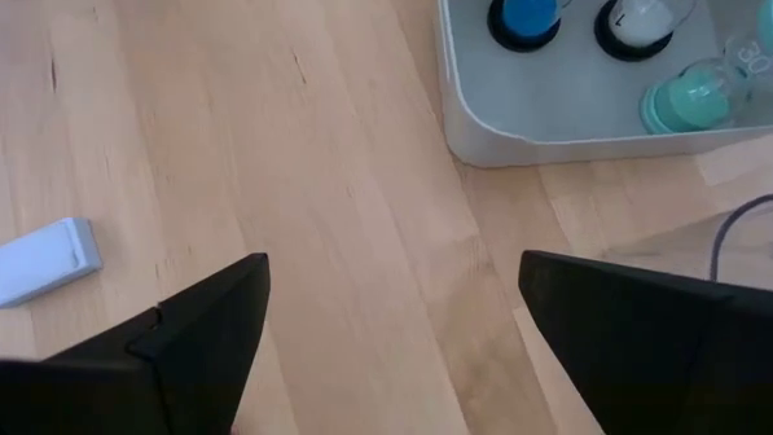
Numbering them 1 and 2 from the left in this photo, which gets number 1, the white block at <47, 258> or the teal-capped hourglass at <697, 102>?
The white block.
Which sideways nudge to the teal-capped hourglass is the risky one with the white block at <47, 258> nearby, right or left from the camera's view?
Left.
